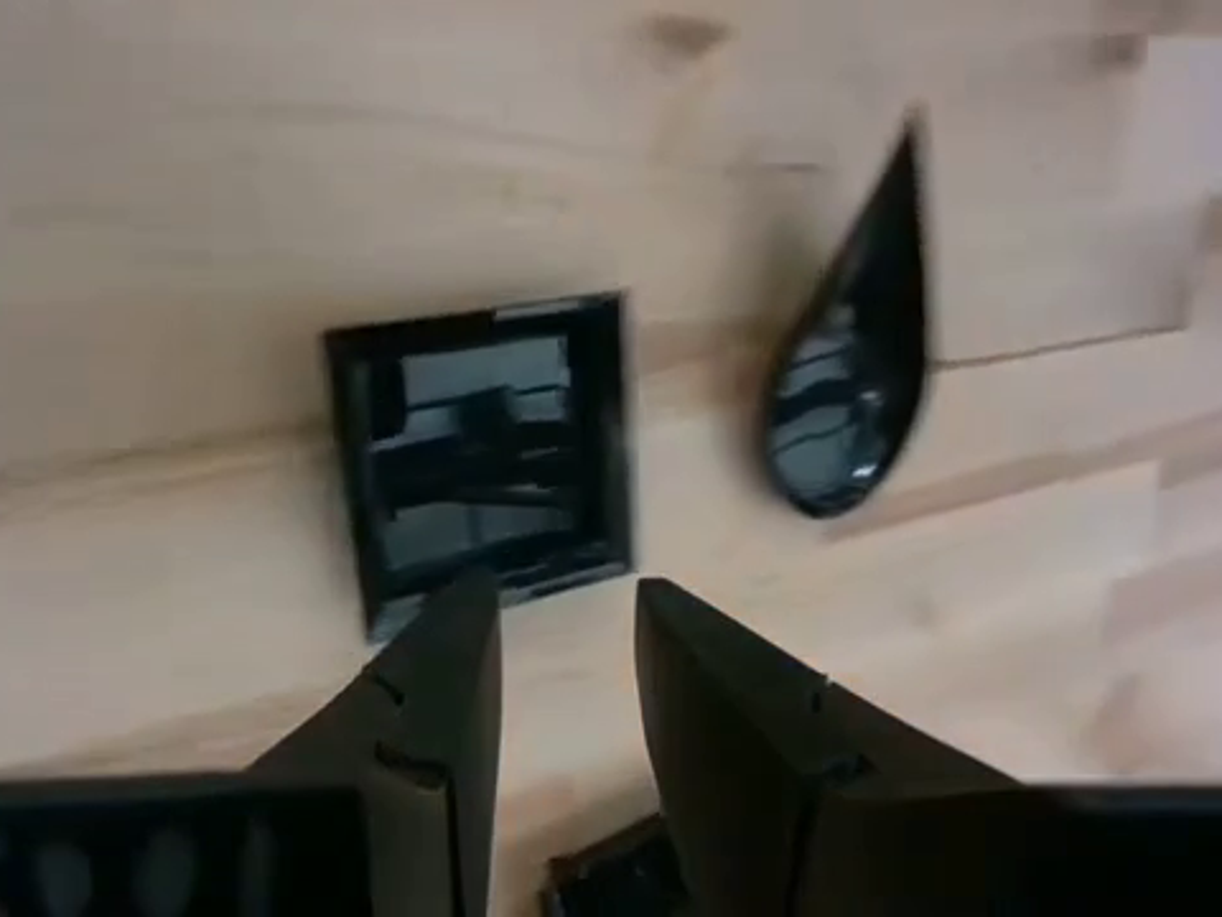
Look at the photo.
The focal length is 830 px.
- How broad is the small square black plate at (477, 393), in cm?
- about 6.0 cm
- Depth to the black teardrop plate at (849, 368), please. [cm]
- about 19.8 cm
